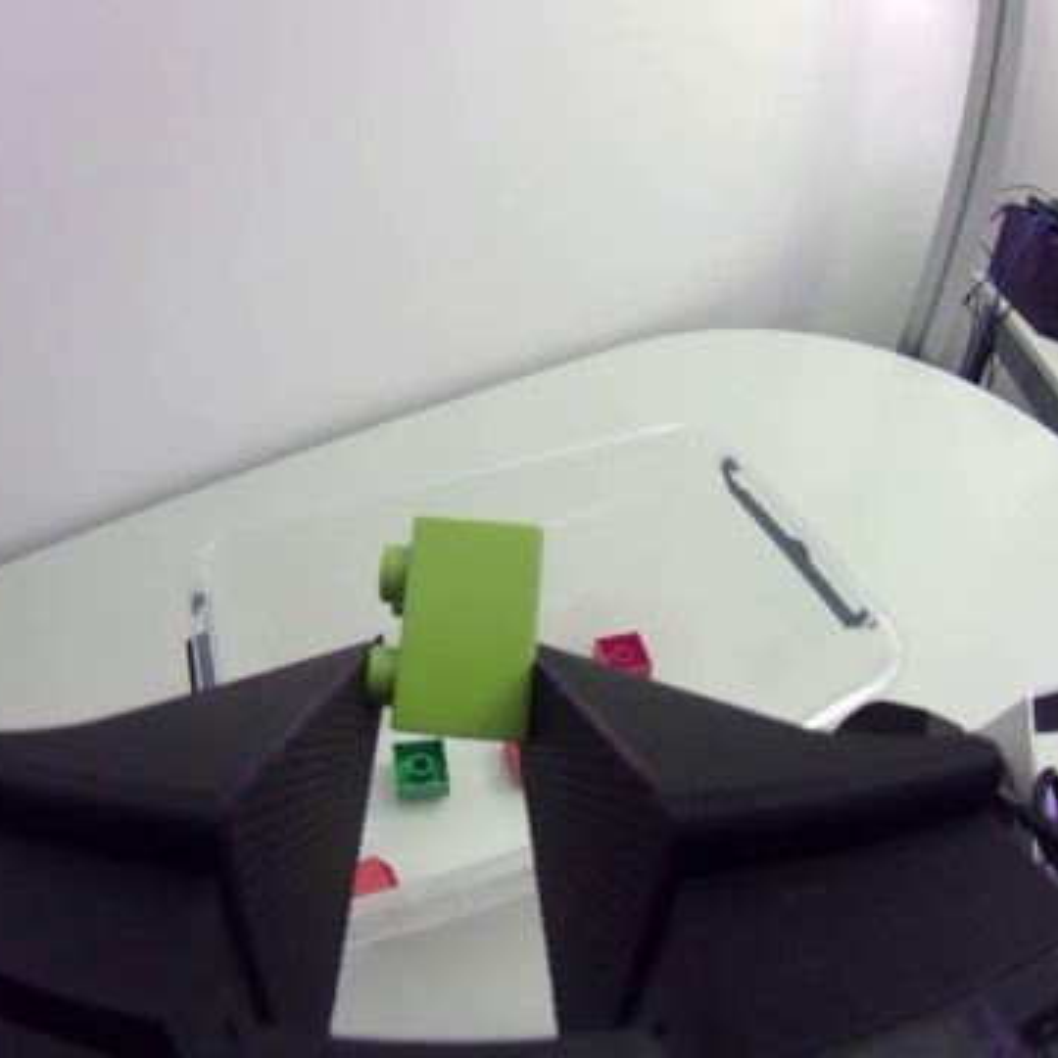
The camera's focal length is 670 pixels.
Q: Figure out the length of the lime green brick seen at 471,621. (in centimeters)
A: That's around 3 centimeters.
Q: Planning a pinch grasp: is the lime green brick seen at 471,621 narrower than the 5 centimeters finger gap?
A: Yes
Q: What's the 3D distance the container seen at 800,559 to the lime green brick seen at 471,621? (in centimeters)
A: approx 27 centimeters
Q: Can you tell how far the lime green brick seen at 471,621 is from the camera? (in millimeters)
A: 93 millimeters.
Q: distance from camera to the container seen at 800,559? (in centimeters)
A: It's 30 centimeters away.
